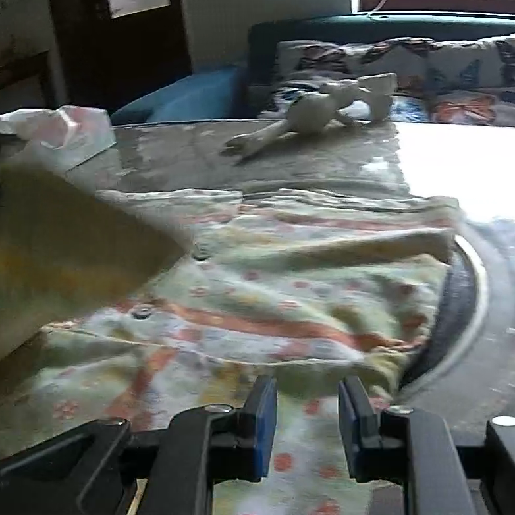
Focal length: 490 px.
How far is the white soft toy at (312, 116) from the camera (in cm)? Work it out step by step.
Actual size ≈ 5.0 cm
Edge pixels: (306, 92), (317, 134)
Apparent size = sqrt((317 - 306)^2 + (134 - 92)^2) = 43 px
Depth = focal length * actual size / apparent size = 490 * 5.0 / 43 = 57.0 cm
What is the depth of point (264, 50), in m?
1.815
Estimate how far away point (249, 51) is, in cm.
184.4
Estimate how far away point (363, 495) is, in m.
0.164
